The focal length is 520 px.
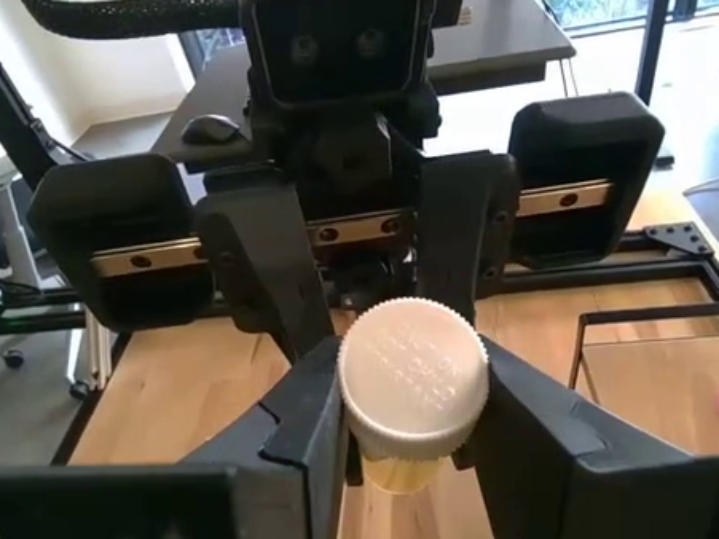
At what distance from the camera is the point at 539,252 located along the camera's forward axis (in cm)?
18.1

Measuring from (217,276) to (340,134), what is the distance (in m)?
0.054

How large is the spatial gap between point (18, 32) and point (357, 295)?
381.3 centimetres

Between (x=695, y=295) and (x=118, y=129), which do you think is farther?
(x=118, y=129)

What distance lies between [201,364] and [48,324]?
0.268 m

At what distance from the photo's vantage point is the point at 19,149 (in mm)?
531

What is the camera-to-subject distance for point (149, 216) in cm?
14.9

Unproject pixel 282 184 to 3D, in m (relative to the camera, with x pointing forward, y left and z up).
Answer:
(0.142, 0.021, 0.024)

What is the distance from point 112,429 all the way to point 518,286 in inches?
19.85

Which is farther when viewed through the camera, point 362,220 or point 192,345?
point 192,345

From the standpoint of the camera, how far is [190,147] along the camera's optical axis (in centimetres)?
95.9

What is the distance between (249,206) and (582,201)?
4.07 inches

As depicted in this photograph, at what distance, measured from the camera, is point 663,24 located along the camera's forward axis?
2169 millimetres

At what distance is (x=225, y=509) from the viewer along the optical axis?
3.5 cm

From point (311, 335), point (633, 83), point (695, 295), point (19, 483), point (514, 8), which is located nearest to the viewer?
point (19, 483)

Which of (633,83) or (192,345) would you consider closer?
(192,345)

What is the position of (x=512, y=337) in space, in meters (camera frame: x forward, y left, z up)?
(0.584, -0.173, -0.076)

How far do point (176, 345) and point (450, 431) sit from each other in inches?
25.27

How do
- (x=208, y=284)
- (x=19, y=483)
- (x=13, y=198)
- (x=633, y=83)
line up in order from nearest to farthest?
1. (x=19, y=483)
2. (x=208, y=284)
3. (x=13, y=198)
4. (x=633, y=83)

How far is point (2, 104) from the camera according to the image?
50.0 centimetres

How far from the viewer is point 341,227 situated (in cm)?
15.7

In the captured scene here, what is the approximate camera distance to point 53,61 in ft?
10.470

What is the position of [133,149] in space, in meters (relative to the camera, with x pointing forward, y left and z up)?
(3.143, 1.381, 0.735)
